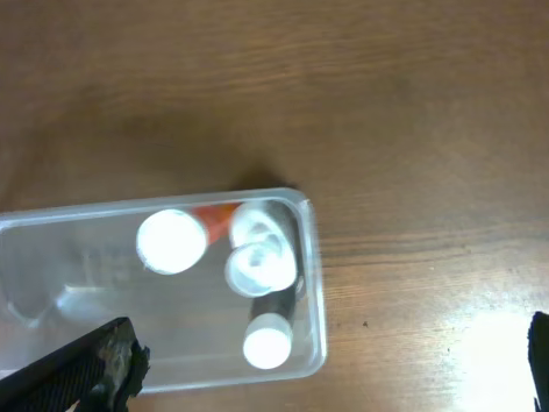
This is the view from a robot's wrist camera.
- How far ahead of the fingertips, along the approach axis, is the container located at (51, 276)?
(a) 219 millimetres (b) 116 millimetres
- a
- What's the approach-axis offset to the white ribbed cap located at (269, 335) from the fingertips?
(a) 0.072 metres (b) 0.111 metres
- b
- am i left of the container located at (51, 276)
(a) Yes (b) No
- b
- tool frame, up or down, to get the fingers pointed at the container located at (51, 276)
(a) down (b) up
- a
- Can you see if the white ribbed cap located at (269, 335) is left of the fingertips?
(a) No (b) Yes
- b
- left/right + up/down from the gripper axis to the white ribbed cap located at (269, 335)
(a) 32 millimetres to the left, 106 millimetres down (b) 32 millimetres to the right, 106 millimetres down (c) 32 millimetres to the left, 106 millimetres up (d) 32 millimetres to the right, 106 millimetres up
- a
